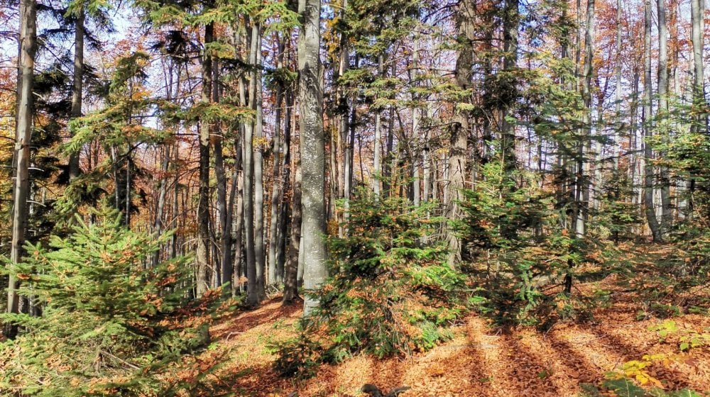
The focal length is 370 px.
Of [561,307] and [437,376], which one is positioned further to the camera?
[561,307]

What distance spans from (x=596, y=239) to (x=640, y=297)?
63.6 inches

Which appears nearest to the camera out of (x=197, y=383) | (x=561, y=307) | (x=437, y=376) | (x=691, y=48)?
(x=197, y=383)

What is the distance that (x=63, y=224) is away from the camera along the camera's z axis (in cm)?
1024

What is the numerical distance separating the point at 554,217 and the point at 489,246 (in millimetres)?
1408

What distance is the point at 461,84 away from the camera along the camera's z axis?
924 cm

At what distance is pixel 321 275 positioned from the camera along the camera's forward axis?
7754mm

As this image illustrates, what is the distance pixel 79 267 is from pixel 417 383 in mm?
4241

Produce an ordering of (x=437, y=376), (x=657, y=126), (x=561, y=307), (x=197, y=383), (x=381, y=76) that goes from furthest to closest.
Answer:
(x=381, y=76) → (x=657, y=126) → (x=561, y=307) → (x=437, y=376) → (x=197, y=383)

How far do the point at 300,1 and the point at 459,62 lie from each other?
160 inches

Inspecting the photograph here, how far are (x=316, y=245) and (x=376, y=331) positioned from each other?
2.31m

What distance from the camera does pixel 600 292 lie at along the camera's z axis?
6.29m

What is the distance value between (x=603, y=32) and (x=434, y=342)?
30627mm

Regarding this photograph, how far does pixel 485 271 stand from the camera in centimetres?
762

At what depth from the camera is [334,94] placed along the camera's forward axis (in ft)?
48.3

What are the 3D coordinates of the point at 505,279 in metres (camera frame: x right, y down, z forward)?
(2.87, 1.56, 7.13)

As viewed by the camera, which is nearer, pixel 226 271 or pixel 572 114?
pixel 572 114

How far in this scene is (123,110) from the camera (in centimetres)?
888

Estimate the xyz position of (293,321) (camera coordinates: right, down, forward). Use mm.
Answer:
(-1725, 3459, 10469)

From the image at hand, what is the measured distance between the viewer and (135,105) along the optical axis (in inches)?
351

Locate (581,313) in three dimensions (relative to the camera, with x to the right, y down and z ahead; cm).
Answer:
(392, 200, 646)

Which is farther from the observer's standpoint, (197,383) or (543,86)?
(543,86)

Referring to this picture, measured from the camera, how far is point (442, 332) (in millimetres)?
6430
